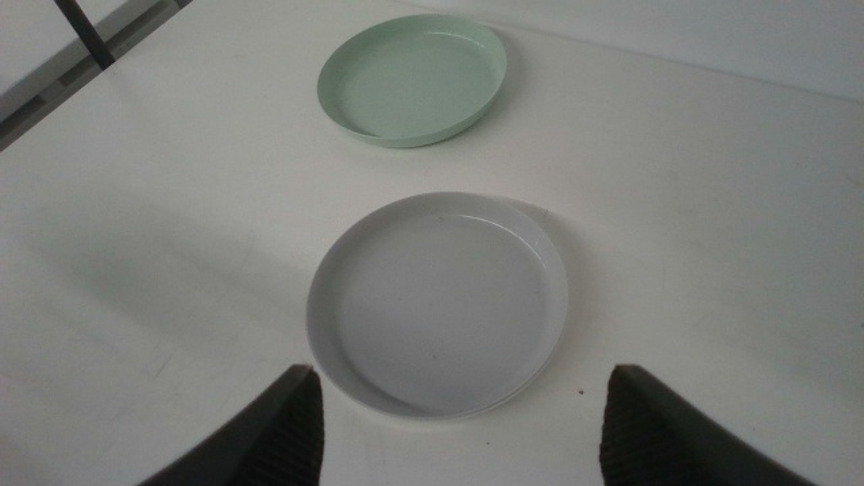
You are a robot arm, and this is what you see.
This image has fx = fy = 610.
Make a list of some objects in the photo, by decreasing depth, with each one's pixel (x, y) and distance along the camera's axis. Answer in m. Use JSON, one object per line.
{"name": "green plate", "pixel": [419, 80], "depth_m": 0.624}
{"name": "gray plate", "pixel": [429, 305], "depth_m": 0.454}

